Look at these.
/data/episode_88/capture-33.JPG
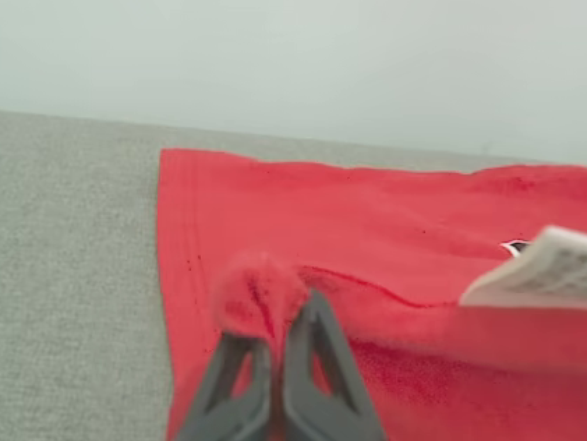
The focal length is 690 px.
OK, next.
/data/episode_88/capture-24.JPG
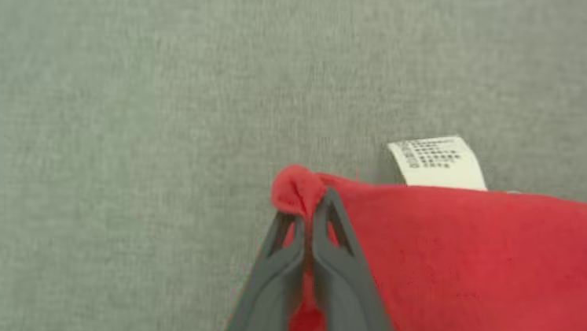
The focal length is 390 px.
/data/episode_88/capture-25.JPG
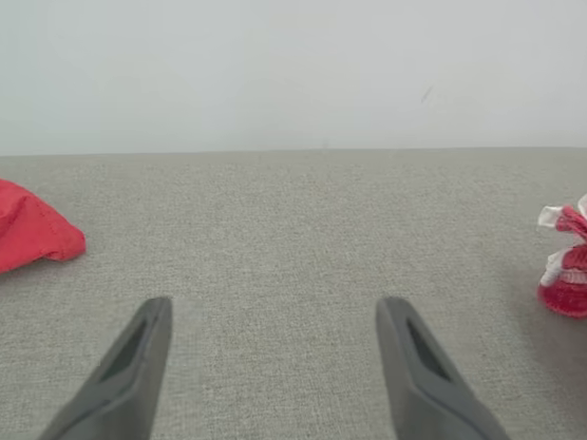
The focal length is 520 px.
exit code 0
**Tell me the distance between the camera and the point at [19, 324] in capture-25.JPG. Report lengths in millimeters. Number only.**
258

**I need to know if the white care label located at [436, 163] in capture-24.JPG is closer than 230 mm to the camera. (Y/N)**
Y

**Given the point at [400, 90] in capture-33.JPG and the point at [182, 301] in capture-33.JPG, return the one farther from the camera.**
point at [400, 90] in capture-33.JPG

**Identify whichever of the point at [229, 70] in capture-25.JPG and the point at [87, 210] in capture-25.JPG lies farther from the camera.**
point at [229, 70] in capture-25.JPG

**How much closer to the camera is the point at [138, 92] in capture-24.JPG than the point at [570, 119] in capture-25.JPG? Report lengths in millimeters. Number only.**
549

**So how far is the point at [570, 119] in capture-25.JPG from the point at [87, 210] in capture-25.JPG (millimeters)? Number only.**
628

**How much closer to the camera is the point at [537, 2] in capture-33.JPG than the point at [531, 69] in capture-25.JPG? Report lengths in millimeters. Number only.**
128

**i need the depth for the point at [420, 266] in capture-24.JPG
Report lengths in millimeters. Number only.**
119

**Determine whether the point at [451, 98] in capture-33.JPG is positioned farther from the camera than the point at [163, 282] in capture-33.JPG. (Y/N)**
Y

